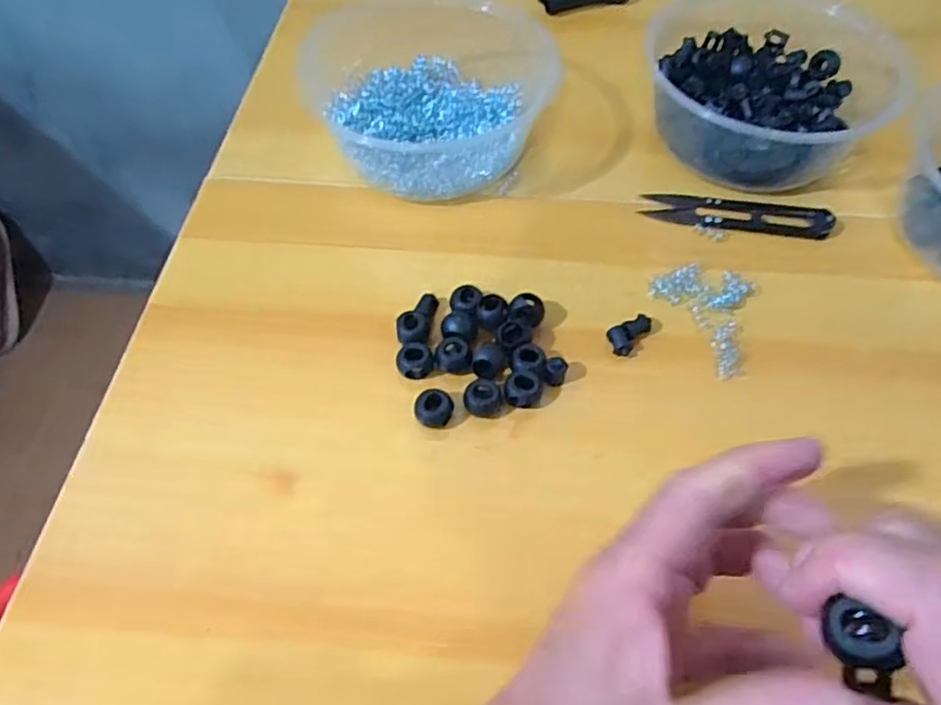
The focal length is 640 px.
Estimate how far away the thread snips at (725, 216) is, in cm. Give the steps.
Edges: (638, 210), (833, 229)
True size ≈ 10.7 cm
Size in the image = √((833 - 638)² + (229 - 210)²) = 196 px
Depth = focal length · true size / size in the image = 640 · 10.7 / 196 = 34.9 cm
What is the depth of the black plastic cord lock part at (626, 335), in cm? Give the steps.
Edges: (608, 341), (652, 320)
True size ≈ 2.4 cm
Size in the image = √((652 - 608)² + (341 - 320)²) = 49 px
Depth = focal length · true size / size in the image = 640 · 2.4 / 49 = 31.3 cm
